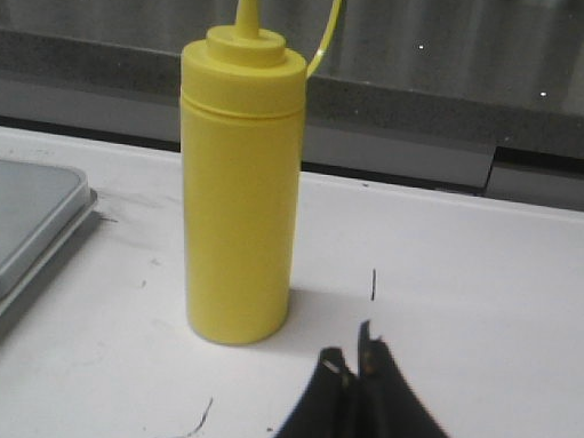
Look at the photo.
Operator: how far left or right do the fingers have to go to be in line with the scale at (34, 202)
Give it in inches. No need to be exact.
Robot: Close to 8 inches to the left.
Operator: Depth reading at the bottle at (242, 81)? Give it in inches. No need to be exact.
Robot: It's roughly 10 inches from the lens.
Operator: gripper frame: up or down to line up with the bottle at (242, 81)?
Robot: Move the gripper up.
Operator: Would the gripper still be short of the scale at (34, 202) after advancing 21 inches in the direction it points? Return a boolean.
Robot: False
